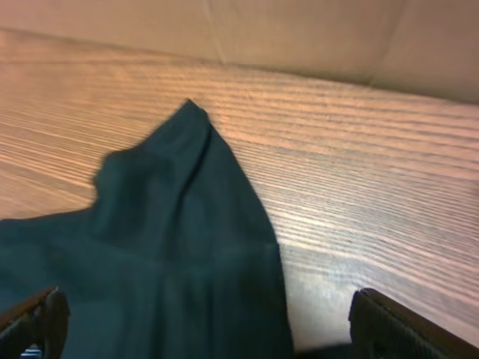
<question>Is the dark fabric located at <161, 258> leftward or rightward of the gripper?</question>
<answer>Left</answer>
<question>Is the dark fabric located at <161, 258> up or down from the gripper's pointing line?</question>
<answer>Down</answer>
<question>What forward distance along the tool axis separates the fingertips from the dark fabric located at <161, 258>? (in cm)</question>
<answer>16.1 cm</answer>
